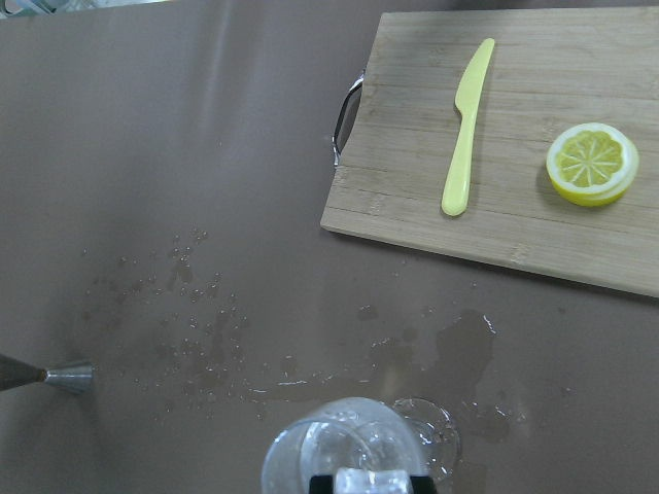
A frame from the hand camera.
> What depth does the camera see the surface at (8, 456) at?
About 581mm
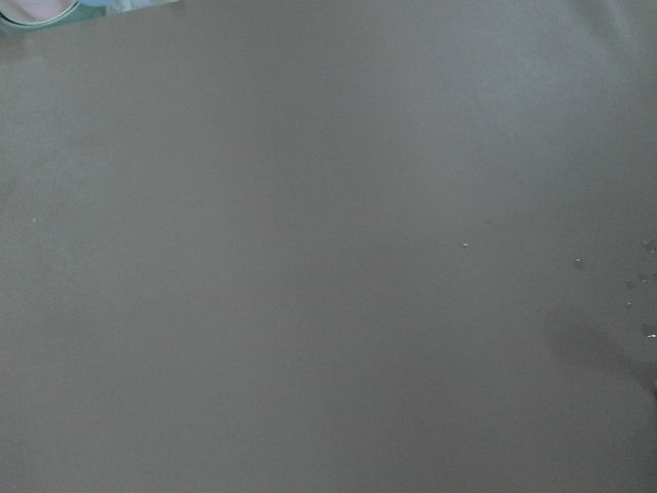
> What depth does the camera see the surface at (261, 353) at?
About 427mm
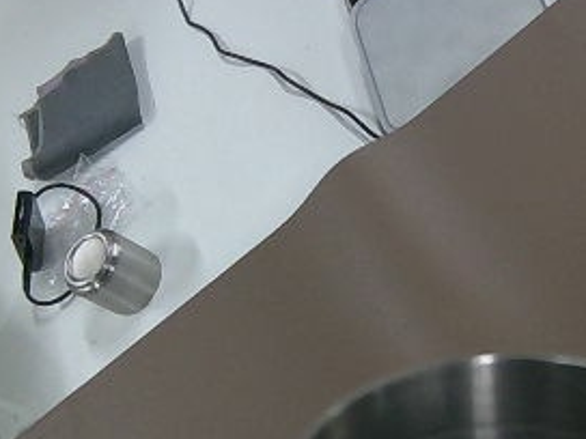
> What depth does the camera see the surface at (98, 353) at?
About 826mm
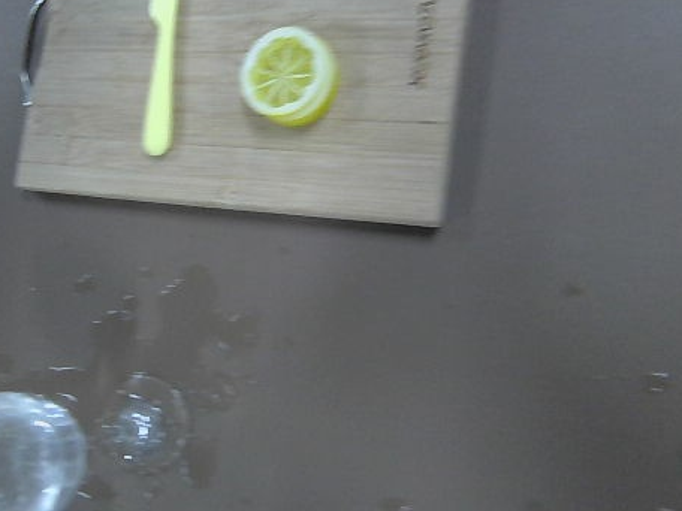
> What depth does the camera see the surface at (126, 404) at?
About 499mm
